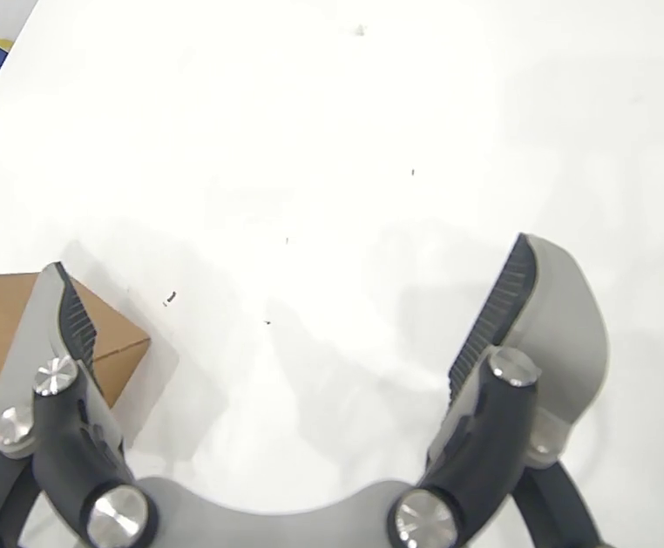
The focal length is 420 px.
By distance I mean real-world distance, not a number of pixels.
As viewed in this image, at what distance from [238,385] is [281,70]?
0.677 feet

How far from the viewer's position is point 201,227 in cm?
26.7

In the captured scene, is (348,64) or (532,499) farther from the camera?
(348,64)

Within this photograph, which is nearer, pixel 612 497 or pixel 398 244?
pixel 612 497

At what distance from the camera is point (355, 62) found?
0.834ft

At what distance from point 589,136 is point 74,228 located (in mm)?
348

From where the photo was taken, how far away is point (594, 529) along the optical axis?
3.28 inches

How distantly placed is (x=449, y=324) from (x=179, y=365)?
0.154 meters

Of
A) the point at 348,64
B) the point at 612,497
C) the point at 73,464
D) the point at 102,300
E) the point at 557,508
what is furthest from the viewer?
the point at 102,300

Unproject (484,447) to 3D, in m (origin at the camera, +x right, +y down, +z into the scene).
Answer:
(0.026, 0.030, 0.078)

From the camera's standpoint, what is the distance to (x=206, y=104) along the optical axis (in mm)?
296

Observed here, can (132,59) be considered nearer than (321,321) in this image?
No

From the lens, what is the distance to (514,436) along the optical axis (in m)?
0.080

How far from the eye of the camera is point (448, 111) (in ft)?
0.733

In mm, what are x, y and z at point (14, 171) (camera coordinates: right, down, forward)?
(-333, -107, 389)

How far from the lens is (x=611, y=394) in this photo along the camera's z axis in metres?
0.169

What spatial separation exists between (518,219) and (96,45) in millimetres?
429

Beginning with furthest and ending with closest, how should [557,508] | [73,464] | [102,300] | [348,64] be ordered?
[102,300]
[348,64]
[557,508]
[73,464]

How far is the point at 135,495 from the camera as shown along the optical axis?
0.059 meters

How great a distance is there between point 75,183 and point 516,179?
0.338 meters

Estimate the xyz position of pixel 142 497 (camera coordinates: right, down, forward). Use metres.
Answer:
(-0.027, 0.033, 0.059)

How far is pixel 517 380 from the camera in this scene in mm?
87

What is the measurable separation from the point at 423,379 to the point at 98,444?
148 millimetres
